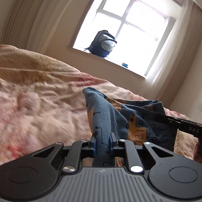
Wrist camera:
Input: Out of the point at column 8, row 149 and the point at column 140, row 70, which one is the farther away? Return JSON.
Output: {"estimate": "point at column 140, row 70"}
Input: How far does the pants at column 101, row 124 sit from the point at column 195, row 76 in millimeters? Roughly is fine. Return JSON.
Output: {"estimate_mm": 1846}
Input: Depth to the point at column 18, row 38, please. (Unit: millimeters) Roughly is fine. Return JSON.
Output: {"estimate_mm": 1240}
Input: I need to know if the pink floral bedspread at column 24, row 109 is closer than 130 millimeters to the camera. Return JSON.
Output: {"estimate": false}
